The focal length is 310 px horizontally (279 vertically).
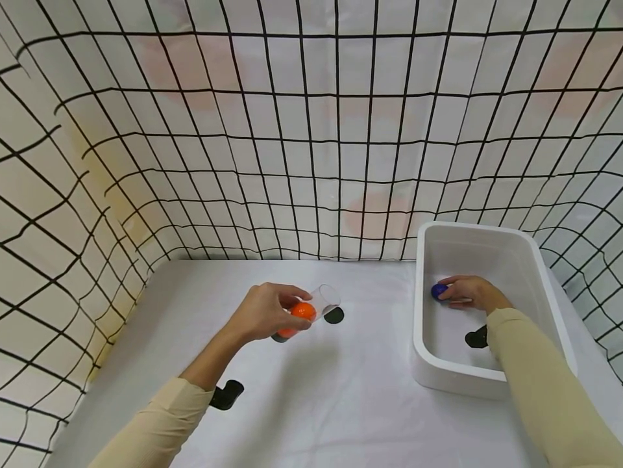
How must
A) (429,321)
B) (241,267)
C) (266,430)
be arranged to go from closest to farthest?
(266,430)
(429,321)
(241,267)

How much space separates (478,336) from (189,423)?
447 mm

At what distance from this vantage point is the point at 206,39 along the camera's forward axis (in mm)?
476

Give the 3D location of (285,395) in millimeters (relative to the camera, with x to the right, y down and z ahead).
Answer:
(-47, 333, 588)

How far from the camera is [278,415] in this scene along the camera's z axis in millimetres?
559

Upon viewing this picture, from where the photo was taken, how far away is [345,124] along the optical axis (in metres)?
0.527

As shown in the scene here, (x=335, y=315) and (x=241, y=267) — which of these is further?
(x=241, y=267)

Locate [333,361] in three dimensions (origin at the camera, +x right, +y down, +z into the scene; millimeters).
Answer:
(44, 284, 625)

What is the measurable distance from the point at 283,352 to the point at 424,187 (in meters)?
0.465

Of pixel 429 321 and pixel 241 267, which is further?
pixel 241 267

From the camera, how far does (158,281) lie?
0.809m

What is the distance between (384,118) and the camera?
20.01 inches

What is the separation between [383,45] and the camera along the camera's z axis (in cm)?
43.6

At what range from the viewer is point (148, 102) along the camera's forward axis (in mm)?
557

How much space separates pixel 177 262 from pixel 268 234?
0.277 m

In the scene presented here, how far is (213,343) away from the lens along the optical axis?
398 mm

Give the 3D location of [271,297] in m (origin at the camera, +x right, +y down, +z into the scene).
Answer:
(-0.058, 0.102, 0.462)

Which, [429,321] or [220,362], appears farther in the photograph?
[429,321]

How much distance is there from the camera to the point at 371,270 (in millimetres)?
770

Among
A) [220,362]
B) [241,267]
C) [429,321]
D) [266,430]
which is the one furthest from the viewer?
[241,267]

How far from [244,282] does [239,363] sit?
8.38 inches

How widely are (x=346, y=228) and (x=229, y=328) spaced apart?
37.9cm

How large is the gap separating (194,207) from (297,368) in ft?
1.483
